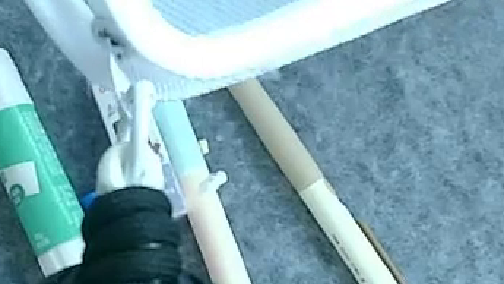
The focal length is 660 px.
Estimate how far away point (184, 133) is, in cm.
21.8
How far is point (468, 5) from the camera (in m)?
0.25
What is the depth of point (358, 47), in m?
0.24
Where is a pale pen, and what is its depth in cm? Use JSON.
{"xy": [203, 202], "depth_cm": 21.3}
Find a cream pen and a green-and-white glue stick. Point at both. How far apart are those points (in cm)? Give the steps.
Cream pen: pixel (341, 240), depth ~ 21.7 cm
Green-and-white glue stick: pixel (15, 158), depth ~ 20.4 cm
Gap across the image ~ 10.8 cm
Depth gap = 21.7 - 20.4 = 1.3 cm
Straight-line distance = sqrt(gap across the image**2 + depth gap**2) = sqrt(10.8**2 + 1.3**2) = 10.9 cm
